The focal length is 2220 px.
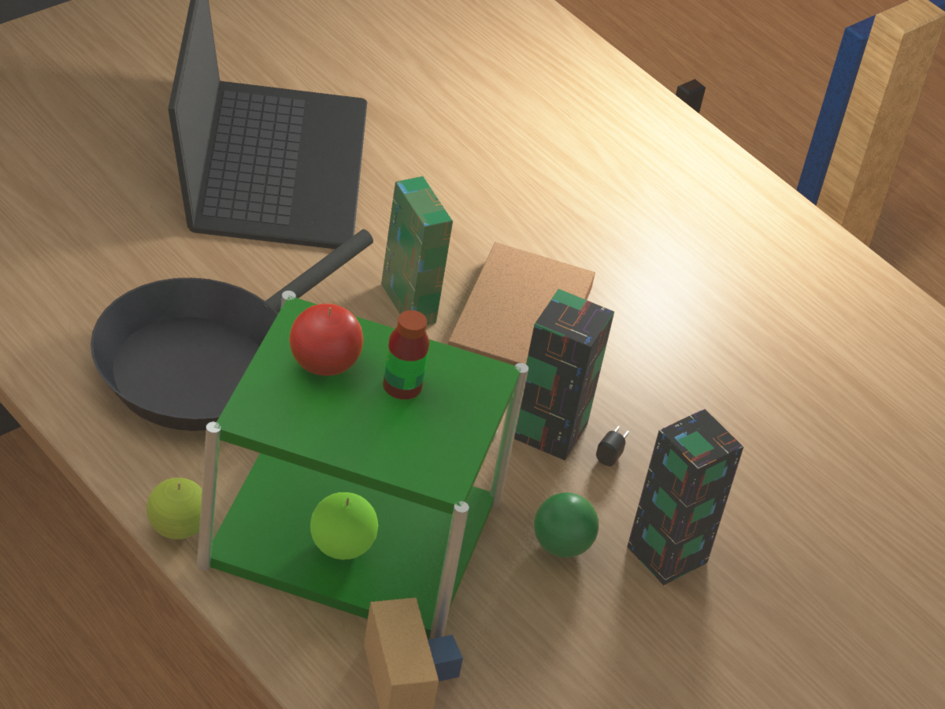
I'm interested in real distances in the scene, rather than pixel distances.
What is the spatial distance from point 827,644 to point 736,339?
49.2cm

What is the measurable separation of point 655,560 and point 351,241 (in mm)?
574

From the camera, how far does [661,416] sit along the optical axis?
8.910 ft

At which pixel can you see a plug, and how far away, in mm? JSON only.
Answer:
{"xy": [611, 447], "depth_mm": 2618}

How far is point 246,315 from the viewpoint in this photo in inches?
106.90

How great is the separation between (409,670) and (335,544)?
0.20 metres

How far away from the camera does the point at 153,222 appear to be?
2.85 metres

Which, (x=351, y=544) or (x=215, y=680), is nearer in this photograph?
(x=351, y=544)

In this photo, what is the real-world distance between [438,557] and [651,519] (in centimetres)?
24.3

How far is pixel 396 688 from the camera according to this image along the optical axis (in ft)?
7.49

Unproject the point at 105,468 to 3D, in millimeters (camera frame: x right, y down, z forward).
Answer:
(-418, 130, 2537)

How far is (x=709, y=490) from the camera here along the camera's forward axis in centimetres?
243.5

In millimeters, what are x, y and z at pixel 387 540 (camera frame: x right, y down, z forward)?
(-96, 209, 2493)

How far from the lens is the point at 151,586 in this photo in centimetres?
348.0

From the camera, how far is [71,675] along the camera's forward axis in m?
3.34

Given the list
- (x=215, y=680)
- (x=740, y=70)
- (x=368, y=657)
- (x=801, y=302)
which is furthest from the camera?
(x=740, y=70)

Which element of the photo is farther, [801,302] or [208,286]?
[801,302]

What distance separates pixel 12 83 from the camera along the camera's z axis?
301.3 cm
